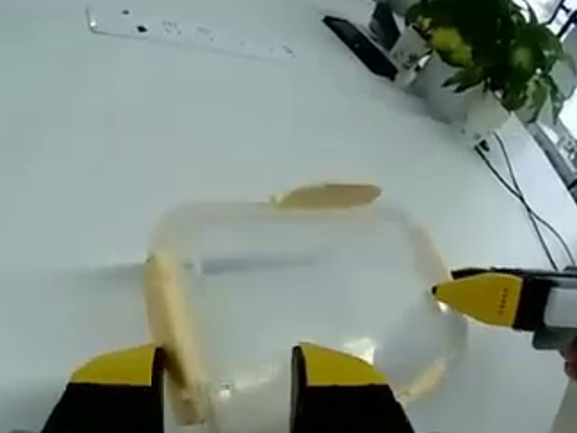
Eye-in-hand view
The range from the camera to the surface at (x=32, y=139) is nineteen centimetres.
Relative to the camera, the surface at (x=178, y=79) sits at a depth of thirty-one centimetres.
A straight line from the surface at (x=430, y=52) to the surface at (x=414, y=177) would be thirty-nine centimetres long.
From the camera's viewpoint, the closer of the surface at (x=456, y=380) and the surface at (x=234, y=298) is the surface at (x=234, y=298).
